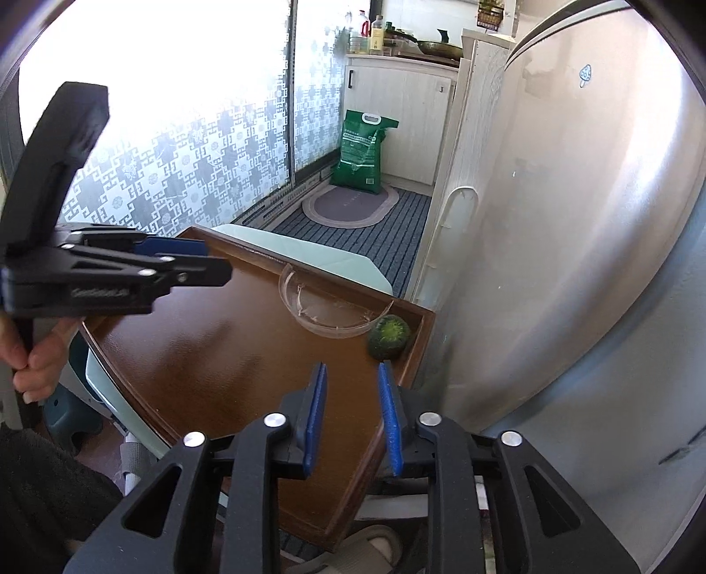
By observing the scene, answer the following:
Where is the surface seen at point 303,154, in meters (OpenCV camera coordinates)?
(-0.229, -0.676, 1.133)

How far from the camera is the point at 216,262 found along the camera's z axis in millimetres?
149

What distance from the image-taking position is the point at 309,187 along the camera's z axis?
3.978ft

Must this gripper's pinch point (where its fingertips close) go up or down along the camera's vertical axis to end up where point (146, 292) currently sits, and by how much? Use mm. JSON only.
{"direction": "up", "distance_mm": 39}

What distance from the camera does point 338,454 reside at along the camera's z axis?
140 millimetres

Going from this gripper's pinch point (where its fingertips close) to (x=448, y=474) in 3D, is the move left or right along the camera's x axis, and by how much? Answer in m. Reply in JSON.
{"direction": "right", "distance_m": 0.023}

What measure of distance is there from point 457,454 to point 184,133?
2.555ft

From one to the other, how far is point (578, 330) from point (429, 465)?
0.067 m

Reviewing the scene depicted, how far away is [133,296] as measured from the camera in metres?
0.089

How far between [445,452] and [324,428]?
0.345ft

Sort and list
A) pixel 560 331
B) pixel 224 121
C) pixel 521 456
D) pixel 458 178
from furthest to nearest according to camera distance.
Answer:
pixel 224 121
pixel 458 178
pixel 560 331
pixel 521 456

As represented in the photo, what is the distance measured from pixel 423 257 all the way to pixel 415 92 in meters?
0.969

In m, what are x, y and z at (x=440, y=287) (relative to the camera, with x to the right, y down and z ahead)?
(0.208, -0.026, 0.619)

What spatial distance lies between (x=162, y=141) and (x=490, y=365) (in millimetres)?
736

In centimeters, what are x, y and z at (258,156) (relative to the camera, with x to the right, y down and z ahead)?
(-33.0, -49.5, 81.7)

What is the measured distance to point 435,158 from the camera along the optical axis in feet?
3.926

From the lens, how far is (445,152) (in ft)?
1.412

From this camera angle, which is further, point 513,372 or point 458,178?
point 458,178

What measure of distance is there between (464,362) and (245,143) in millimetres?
887

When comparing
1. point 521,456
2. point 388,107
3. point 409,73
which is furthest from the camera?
point 388,107

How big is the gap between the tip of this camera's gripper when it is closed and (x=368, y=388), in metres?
0.049

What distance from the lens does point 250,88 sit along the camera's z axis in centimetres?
61.3

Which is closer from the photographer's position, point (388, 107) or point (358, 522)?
point (358, 522)

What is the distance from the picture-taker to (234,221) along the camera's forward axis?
83.4 cm

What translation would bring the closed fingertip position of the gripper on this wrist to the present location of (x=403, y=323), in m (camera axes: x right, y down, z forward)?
(0.034, -0.019, 0.054)

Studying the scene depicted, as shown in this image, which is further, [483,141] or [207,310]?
[483,141]

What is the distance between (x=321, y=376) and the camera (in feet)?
0.349
